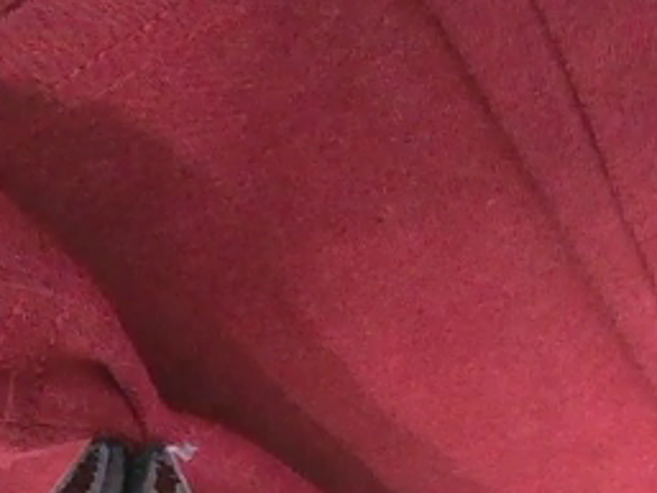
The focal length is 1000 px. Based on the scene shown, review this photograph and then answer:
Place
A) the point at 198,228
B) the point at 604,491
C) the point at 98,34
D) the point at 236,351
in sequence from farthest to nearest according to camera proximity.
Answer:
the point at 604,491 → the point at 236,351 → the point at 198,228 → the point at 98,34

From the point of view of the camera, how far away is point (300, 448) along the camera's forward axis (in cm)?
22.4

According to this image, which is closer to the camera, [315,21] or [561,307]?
[315,21]

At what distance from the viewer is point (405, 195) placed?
173 millimetres

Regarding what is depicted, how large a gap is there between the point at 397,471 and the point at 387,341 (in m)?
0.049

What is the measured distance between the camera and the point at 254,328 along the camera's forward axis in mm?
191

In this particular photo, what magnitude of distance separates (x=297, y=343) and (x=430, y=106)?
0.058m

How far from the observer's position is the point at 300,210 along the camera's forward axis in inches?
6.77

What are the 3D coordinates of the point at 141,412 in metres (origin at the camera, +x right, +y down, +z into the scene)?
(-0.030, 0.027, 0.159)

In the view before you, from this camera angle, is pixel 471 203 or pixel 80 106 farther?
pixel 471 203

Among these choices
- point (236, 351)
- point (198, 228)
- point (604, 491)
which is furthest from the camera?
point (604, 491)

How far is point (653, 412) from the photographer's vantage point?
8.95 inches

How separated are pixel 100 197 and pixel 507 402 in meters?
0.101

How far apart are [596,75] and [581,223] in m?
0.031

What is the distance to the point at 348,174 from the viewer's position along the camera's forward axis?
0.551ft

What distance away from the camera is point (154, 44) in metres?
0.145

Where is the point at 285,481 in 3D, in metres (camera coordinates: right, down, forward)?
(-0.009, 0.051, 0.213)

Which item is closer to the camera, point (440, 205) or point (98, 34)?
point (98, 34)

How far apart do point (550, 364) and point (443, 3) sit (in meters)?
0.091

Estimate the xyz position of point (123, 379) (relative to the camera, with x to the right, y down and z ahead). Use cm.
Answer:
(-3.3, 2.1, 15.8)

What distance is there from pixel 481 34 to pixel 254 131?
3.6cm

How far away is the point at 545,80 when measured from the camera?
15.7cm

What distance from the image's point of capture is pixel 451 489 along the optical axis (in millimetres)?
242
